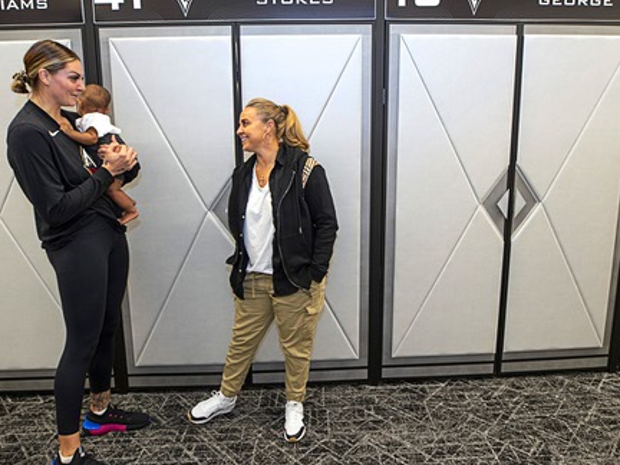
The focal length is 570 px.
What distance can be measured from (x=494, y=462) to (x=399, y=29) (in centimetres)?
213

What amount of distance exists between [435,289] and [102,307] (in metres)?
1.72

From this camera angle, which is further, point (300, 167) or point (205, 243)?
point (205, 243)

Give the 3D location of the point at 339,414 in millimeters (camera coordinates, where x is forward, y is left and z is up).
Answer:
(2983, -156, -943)

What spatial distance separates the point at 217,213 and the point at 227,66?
754 millimetres

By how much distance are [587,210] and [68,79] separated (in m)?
2.68

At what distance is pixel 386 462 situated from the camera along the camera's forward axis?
2.59m

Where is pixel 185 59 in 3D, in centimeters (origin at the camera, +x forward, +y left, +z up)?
(288, 62, 86)

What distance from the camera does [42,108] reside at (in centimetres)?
235

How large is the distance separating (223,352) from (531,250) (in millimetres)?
1820

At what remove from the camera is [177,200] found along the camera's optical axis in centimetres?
305

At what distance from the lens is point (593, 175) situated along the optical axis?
3064mm

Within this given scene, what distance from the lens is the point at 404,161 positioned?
2.99 meters

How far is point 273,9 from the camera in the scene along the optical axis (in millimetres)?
2833

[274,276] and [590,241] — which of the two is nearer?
[274,276]

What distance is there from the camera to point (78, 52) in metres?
2.90

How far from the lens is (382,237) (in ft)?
10.1

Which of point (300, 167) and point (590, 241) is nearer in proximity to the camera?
point (300, 167)

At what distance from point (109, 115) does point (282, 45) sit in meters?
0.94

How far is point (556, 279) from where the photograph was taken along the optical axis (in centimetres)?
319

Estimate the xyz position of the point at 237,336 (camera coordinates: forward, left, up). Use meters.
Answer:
(2.88, 0.36, -0.52)
